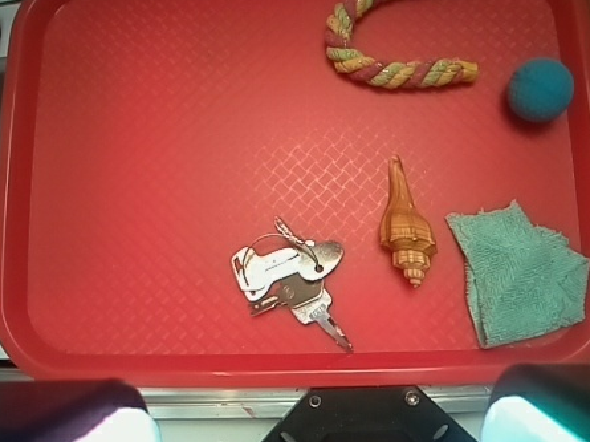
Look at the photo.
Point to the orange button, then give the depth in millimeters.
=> The camera can't see the orange button from here.
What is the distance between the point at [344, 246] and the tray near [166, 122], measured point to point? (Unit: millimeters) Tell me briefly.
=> Estimated: 154 mm.
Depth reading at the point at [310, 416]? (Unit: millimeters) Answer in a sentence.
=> The point at [310, 416] sits about 262 mm away.
